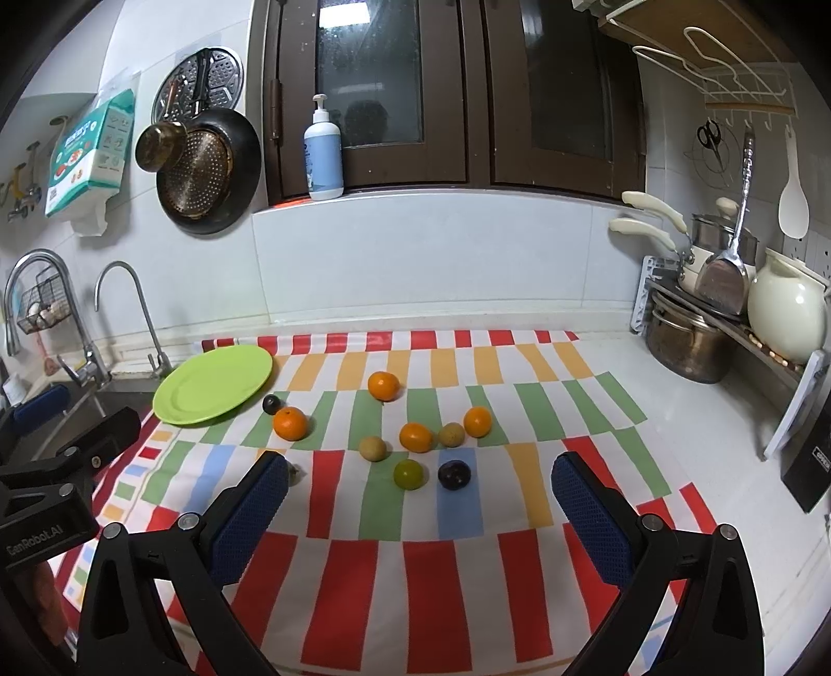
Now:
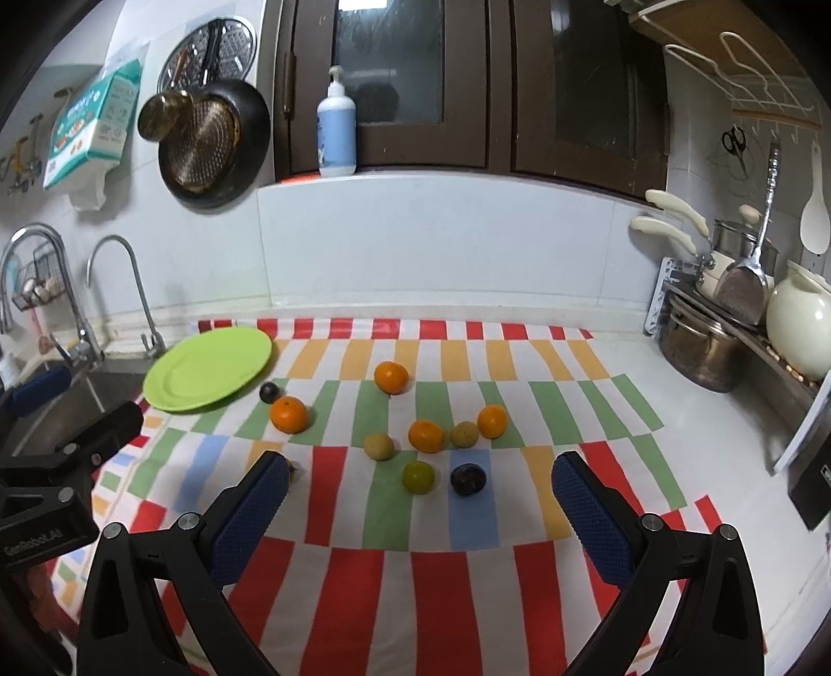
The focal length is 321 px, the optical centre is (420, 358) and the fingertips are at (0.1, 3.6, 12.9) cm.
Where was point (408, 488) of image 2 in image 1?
[399, 484]
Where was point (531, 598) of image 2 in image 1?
[515, 582]
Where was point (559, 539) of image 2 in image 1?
[542, 527]
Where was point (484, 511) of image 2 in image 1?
[470, 503]
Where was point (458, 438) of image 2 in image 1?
[446, 438]
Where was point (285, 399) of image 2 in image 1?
[286, 409]
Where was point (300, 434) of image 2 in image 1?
[301, 441]
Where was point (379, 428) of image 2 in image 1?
[373, 432]
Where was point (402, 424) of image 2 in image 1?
[394, 427]
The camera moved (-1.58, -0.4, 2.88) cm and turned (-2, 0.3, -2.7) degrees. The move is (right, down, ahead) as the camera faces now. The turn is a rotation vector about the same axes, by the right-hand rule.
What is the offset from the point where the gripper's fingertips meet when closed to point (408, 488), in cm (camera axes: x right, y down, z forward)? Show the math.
In image 1: (399, 484)
Lens distortion: small
Without the rotation = (399, 484) rotated by (2, -0.3, 2.7) degrees = (392, 470)
Disparity in y = 470 − 488 = -18 px
Pixels from centre = 470 − 358 = 112 px
Depth = (focal length × move down − pixels from centre × move ahead) / disparity = (321 × (-0.4) − 112 × 2.88) / (-18) = (-128.4 − 322.56) / (-18) = -450.96 / (-18) = 25.1 cm
Right of the camera ≈ -1.0 cm
Down from the camera ≈ 10.8 cm
Offset = (right, down, depth) − fingertips = (-1.0, 10.8, 25.1) − (0.1, 3.6, 12.9) = (-1.1, 7.2, 12.2) cm
Between the fingers? no
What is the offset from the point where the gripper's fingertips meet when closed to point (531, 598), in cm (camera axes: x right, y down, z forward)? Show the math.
In image 1: (515, 582)
Lens distortion: too large to triangulate
Estimated depth ≈ 17.5 cm
Right of the camera ≈ 8.1 cm
Down from the camera ≈ 17.5 cm
Offset = (right, down, depth) − fingertips = (8.1, 17.5, 17.5) − (0.1, 3.6, 12.9) = (8.0, 13.9, 4.6) cm
Between the fingers? no
